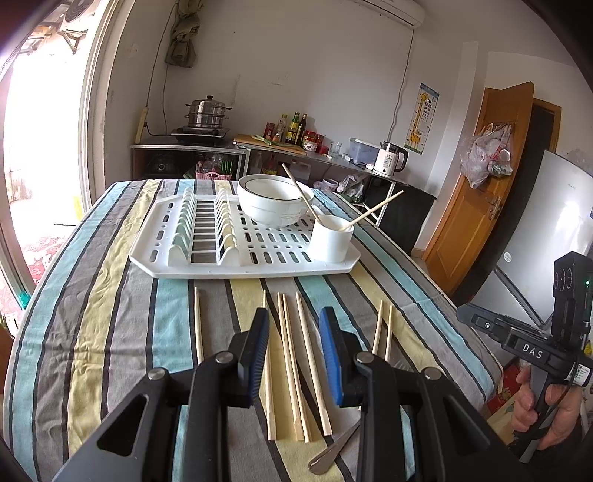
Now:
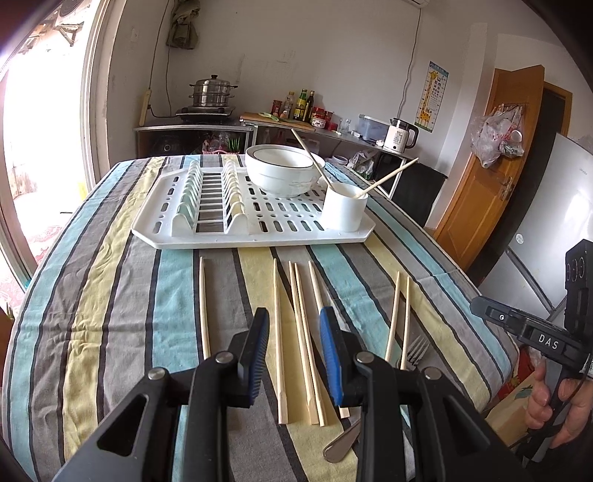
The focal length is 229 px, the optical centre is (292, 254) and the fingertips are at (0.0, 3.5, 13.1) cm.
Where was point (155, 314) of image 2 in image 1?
[154, 340]
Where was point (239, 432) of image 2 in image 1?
[233, 447]
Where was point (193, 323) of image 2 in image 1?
[190, 350]
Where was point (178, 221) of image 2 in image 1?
[173, 252]
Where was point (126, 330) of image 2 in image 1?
[128, 353]
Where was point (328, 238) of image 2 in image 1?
[315, 270]
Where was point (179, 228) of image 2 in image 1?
[175, 259]
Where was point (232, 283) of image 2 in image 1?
[225, 313]
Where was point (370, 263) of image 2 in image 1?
[355, 293]
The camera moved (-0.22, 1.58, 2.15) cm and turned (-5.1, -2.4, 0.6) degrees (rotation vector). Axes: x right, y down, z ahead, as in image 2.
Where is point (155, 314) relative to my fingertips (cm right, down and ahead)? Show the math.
Same point in image 1: (154, 340)
Lens distortion: too large to triangulate
Depth ≈ 19.2 cm
Right of the camera ≈ -13.7 cm
Down from the camera ≈ 5.9 cm
Offset = (right, down, depth) − fingertips = (-13.7, 5.9, 19.2) − (0.0, 3.5, 13.1) = (-13.7, 2.4, 6.1) cm
Between the fingers? no
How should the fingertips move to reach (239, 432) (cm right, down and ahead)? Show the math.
Same point in image 1: (233, 447)
Lens distortion: too large to triangulate
Depth ≈ 13.0 cm
Right of the camera ≈ -4.1 cm
Down from the camera ≈ 13.4 cm
Offset = (right, down, depth) − fingertips = (-4.1, 13.4, 13.0) − (0.0, 3.5, 13.1) = (-4.1, 9.9, -0.1) cm
Between the fingers? no
